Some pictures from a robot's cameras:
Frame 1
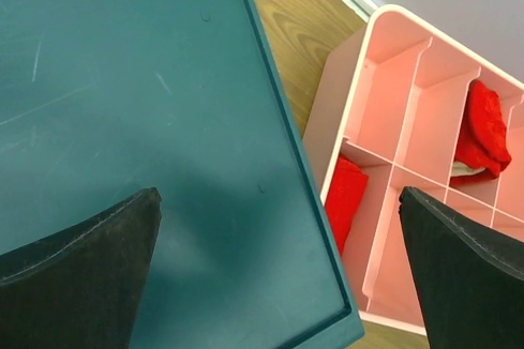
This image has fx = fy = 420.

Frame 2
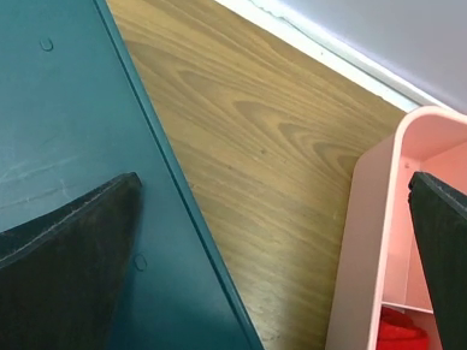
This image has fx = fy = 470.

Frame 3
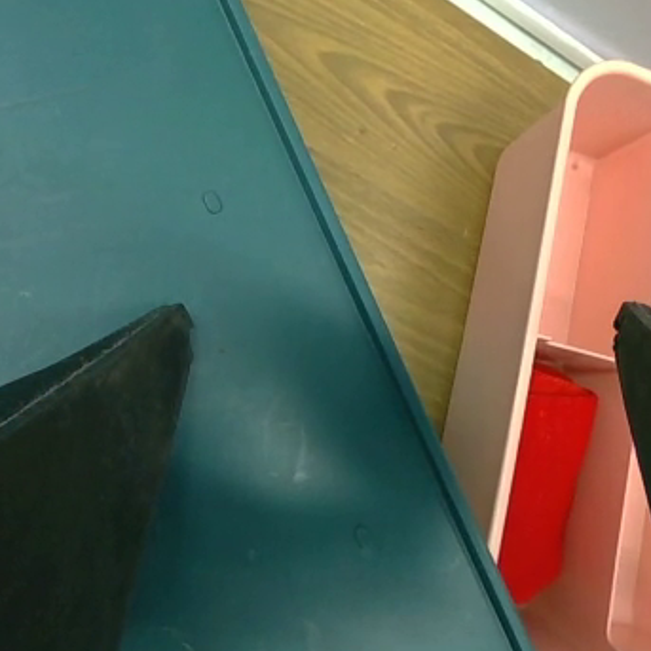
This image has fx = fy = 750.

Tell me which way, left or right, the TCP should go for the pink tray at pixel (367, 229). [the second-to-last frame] right
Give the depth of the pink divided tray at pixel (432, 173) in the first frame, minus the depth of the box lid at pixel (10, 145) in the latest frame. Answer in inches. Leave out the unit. 8.9
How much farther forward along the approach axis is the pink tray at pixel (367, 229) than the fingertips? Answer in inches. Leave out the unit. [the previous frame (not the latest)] 2.1
